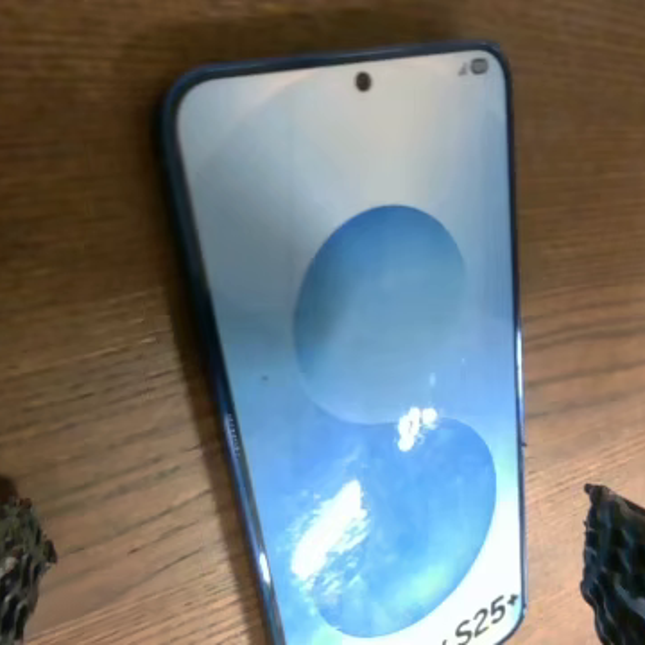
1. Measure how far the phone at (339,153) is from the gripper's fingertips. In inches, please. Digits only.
2.6
